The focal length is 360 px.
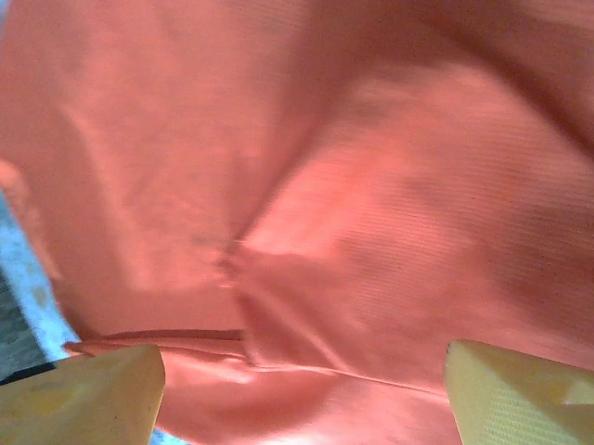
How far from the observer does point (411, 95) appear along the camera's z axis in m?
0.11

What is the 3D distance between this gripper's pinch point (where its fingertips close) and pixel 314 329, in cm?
8.6

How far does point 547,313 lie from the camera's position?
11.0cm

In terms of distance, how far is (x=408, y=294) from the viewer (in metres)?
0.14

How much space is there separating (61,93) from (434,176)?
26.5cm

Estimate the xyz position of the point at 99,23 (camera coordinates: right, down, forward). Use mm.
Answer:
(-111, -111, 199)

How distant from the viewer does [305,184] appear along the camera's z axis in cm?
15.0

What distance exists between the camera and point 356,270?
15.0 centimetres

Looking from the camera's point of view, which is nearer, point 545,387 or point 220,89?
point 545,387

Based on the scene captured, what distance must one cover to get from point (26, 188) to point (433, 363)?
41.9cm

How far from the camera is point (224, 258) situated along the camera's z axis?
0.664 feet

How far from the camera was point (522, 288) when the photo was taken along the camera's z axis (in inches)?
4.41

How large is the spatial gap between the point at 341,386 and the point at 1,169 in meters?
0.45

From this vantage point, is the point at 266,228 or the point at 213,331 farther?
the point at 213,331

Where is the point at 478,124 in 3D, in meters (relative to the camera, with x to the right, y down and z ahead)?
(0.052, -0.028, 0.105)

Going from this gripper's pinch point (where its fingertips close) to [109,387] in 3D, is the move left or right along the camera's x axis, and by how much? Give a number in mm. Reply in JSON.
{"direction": "left", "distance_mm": 38}

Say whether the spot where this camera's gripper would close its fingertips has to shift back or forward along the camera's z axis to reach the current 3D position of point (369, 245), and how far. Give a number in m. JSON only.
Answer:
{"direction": "forward", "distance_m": 0.048}

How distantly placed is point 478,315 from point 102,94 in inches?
9.31

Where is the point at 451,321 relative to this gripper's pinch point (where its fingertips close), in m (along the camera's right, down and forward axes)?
(0.054, 0.000, 0.038)

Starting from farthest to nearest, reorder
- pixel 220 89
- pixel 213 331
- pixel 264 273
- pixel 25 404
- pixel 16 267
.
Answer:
pixel 16 267 > pixel 213 331 > pixel 264 273 > pixel 220 89 > pixel 25 404

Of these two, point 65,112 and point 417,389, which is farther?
point 65,112

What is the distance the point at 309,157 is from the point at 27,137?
31.0cm

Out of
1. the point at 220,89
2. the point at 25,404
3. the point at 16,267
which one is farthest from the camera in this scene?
the point at 16,267

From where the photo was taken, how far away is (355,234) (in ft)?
0.47

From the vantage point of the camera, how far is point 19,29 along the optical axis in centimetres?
25.8

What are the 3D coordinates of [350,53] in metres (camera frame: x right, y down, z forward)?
(0.017, -0.056, 0.120)

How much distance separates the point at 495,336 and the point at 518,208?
4.7 cm
